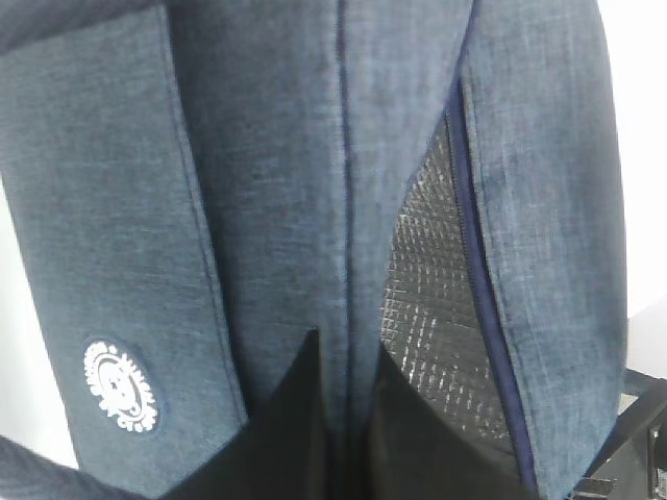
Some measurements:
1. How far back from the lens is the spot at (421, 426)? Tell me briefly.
Roughly 7.9cm.
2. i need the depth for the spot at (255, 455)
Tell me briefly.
Roughly 7.1cm from the viewpoint.
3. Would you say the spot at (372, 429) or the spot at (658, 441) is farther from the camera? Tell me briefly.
It's the spot at (658, 441).
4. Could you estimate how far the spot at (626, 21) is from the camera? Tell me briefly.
Roughly 48.5cm from the viewpoint.
